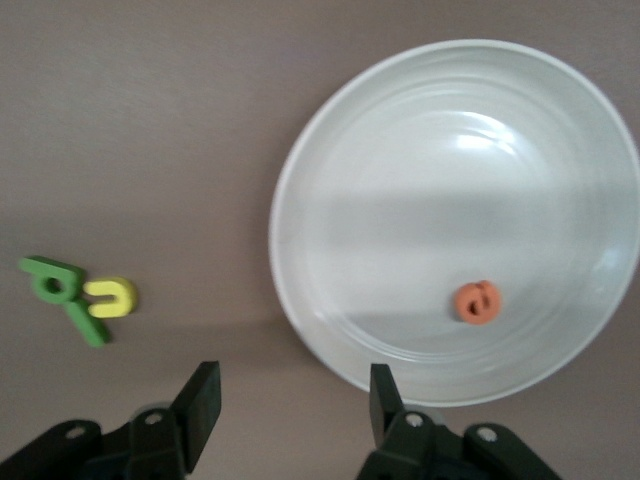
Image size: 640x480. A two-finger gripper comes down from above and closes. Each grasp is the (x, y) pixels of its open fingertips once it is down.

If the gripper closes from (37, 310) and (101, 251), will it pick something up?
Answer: Yes

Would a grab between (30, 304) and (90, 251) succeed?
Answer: Yes

